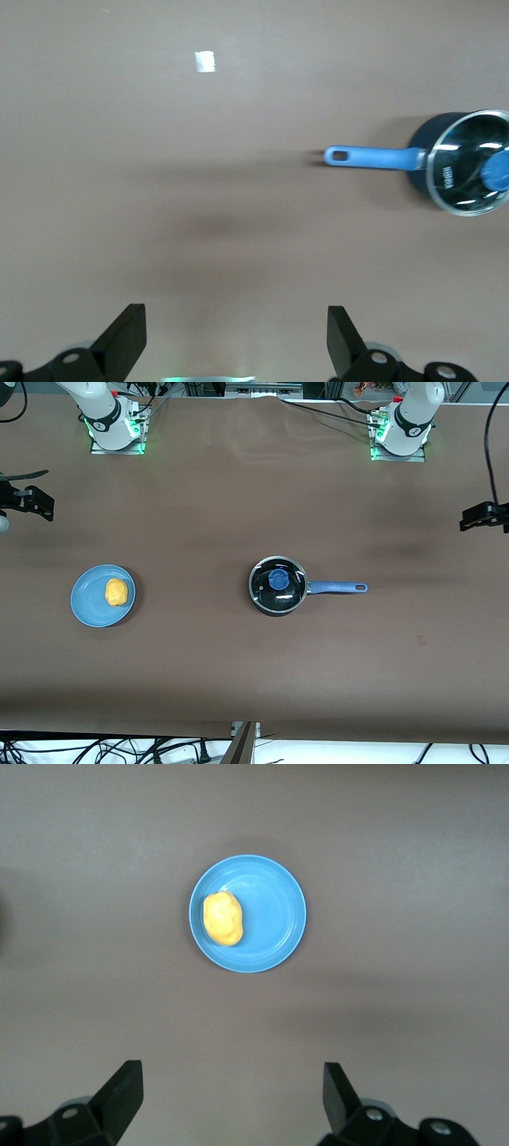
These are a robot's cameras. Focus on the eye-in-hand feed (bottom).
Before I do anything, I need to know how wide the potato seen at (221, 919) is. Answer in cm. 6.3 centimeters
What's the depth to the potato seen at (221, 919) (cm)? 49.1 centimeters
